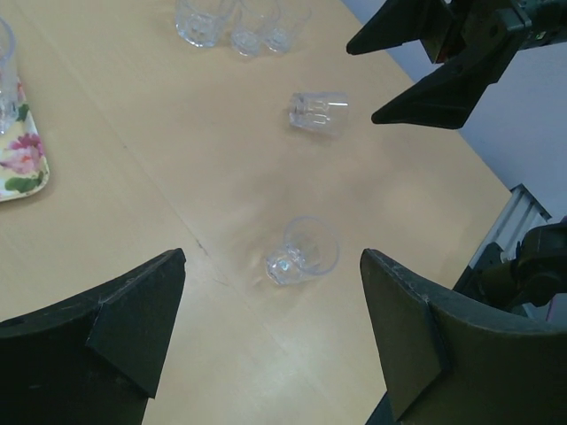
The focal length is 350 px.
**Question:** need to line the fingers up with the flowered tray at (24, 170), which way, left or right? Answer in JSON.
**Answer:** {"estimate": "left"}

**Question:** how far do the fingers have to go forward to get to the flowered tray at (24, 170)
I need it in inches. Answer in JSON.
**Answer:** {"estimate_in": 6.3}

